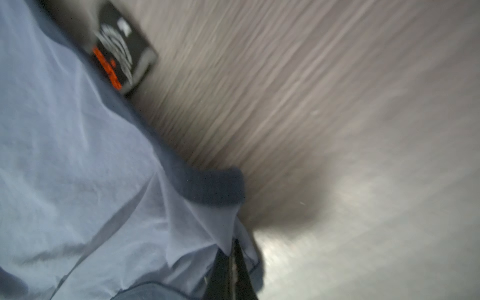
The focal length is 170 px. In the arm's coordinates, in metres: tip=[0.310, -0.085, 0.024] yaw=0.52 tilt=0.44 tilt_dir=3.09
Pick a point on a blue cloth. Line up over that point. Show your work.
Blue cloth: at (114, 219)
Going straight down, the gripper lands at: (231, 241)
Error right in the picture ≈ -0.091 m
Error up in the picture ≈ -0.003 m
Picture right, in the arm's axes = (cos(yaw), sin(yaw)) = (cos(0.52), sin(0.52)) = (0.868, 0.497)
Picture up, in the arm's axes = (-sin(yaw), cos(yaw)) = (-0.497, 0.868)
Move = error right * picture right + error up * picture up = -0.091 * (0.868, 0.497) + (-0.003) * (-0.497, 0.868) = (-0.077, -0.048) m
New position = tip + move = (0.310, -0.085) + (-0.077, -0.048) = (0.233, -0.133) m
Length of the move = sqrt((-0.077)^2 + (-0.048)^2) = 0.091 m
Lined up before the move (within 0.02 m)? 0.091 >= 0.02, so no
